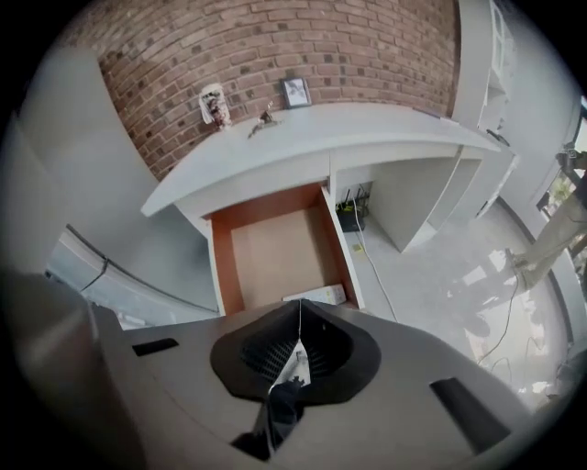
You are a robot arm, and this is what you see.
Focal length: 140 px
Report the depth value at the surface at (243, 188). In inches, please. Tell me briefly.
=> In this image, the depth of the surface at (243, 188) is roughly 9.2in.
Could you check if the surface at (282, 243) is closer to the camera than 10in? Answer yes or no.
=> No
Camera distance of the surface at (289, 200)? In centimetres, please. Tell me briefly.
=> Along the camera's viewing axis, the surface at (289, 200) is 33.0cm out.
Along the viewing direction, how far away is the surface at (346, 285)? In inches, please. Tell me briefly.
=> The surface at (346, 285) lies at roughly 12.0in from the camera.
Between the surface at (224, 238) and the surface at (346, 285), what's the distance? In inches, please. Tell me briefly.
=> Measured in 3D, the distance from the surface at (224, 238) to the surface at (346, 285) is 13.0in.
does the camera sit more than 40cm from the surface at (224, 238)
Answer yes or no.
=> No
